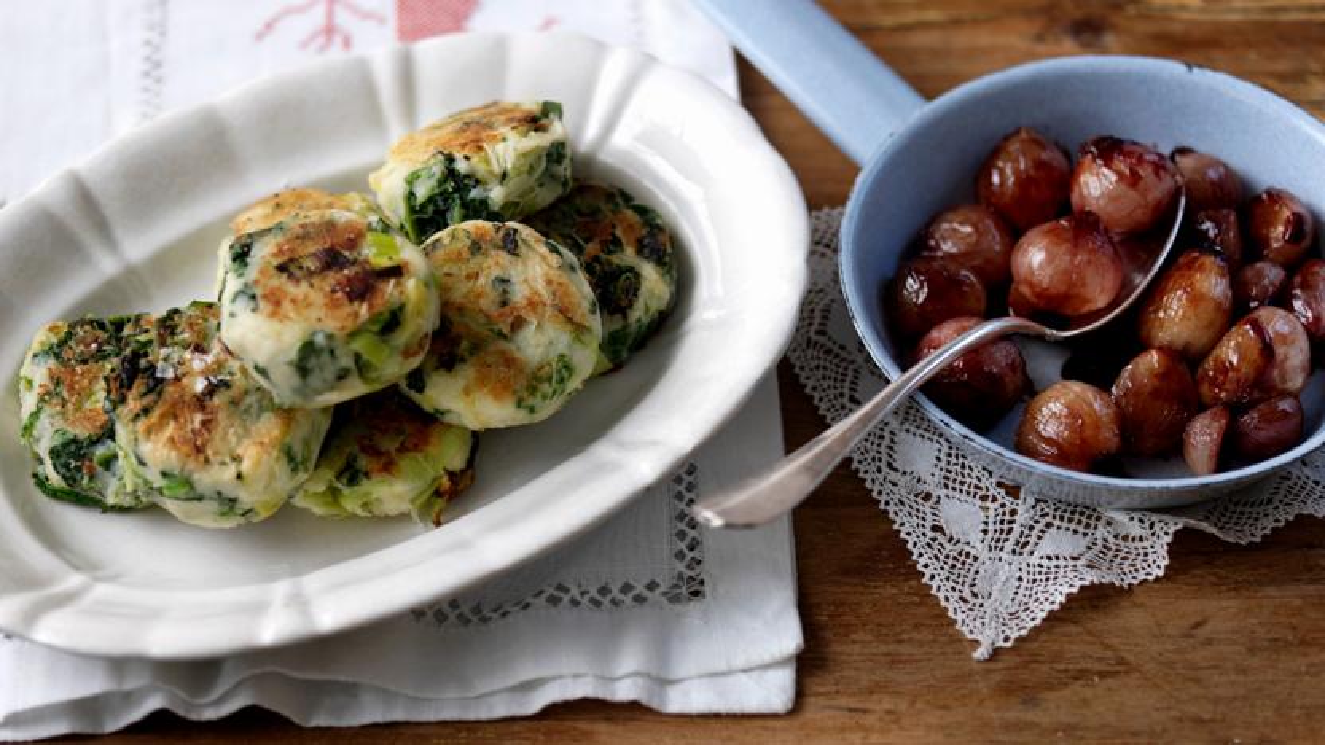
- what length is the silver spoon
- Roughly 0.178 meters at its longest.
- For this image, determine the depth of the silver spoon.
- I'd estimate 0.664 meters.
